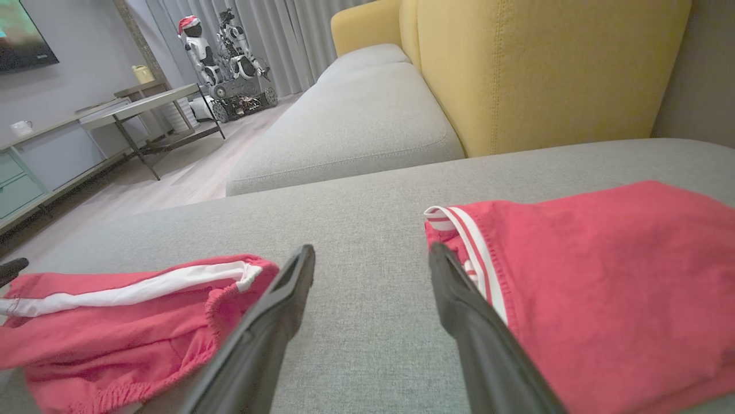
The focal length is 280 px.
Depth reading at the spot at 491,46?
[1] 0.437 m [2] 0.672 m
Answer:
1
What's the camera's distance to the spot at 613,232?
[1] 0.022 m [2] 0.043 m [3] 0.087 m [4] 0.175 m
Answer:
4
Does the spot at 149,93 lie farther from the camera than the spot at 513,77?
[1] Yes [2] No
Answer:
1
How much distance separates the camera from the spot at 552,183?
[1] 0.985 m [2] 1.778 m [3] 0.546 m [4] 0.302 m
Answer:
4
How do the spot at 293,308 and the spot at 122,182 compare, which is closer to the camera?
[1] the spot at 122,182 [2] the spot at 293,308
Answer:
2
